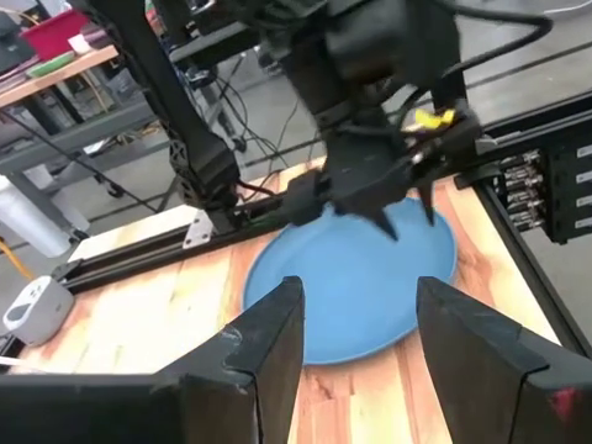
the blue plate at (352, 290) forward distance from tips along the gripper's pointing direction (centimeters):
32.2
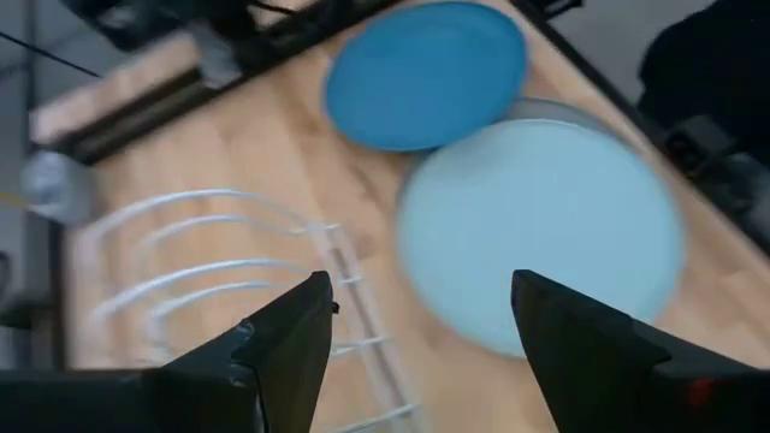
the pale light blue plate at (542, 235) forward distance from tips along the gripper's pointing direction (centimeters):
29.3
